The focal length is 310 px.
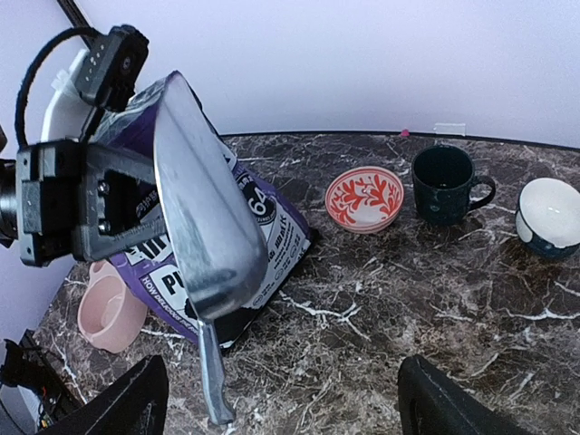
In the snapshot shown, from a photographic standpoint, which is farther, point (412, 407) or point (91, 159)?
point (91, 159)

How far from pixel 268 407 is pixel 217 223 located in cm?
32.2

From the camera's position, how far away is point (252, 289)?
0.442 ft

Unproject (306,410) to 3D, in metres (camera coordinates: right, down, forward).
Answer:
(0.030, 0.232, 0.325)

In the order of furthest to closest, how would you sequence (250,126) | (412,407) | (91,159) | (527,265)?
(250,126) → (527,265) → (91,159) → (412,407)

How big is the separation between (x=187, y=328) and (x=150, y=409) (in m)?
0.29

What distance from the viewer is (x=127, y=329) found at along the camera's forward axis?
469mm

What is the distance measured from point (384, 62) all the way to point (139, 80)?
26.38 inches

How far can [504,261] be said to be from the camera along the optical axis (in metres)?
0.34

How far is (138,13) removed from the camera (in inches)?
22.74

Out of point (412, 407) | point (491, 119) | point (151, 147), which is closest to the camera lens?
point (412, 407)

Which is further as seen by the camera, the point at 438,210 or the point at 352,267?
the point at 352,267

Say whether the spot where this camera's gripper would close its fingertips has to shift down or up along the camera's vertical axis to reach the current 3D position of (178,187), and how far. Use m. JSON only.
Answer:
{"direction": "up", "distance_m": 0.064}

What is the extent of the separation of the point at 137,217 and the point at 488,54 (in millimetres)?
547

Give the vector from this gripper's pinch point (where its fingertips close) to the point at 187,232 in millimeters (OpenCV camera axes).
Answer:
(-37, -46, 24)

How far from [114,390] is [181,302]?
0.849 ft

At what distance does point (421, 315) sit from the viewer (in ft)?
1.15

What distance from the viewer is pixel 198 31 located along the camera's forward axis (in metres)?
0.58

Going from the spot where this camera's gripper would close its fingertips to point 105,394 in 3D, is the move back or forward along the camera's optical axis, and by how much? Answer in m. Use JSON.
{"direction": "back", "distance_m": 0.029}

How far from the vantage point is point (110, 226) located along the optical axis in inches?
5.95

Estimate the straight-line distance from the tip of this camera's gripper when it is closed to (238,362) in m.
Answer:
0.34

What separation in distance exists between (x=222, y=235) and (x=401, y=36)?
0.50 metres

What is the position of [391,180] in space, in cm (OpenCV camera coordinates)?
(16.1, -5.5, 43.3)

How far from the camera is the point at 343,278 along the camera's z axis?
42.4 cm

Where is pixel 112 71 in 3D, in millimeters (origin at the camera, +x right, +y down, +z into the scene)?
(-99, -87, 150)

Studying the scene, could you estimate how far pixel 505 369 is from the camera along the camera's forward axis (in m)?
0.27

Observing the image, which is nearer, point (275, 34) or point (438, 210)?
point (438, 210)
